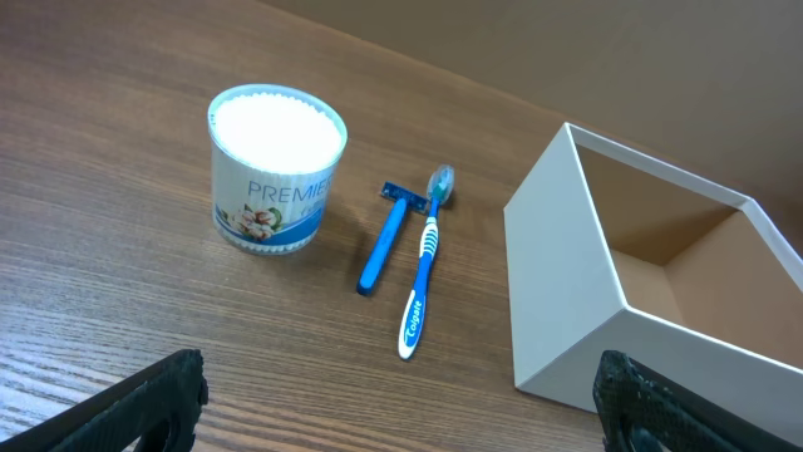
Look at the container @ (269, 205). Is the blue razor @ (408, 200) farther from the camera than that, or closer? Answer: farther
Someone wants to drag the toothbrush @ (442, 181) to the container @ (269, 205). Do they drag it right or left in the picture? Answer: left
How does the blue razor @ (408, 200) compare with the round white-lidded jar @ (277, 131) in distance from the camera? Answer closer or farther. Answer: farther
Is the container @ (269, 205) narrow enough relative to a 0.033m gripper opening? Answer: no
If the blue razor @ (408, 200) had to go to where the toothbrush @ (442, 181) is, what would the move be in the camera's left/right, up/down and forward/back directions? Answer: right by 0.03m, up by 0.02m, forward by 0.01m
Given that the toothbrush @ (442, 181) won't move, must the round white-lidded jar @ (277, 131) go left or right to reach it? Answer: right
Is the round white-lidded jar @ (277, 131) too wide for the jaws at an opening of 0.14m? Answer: no
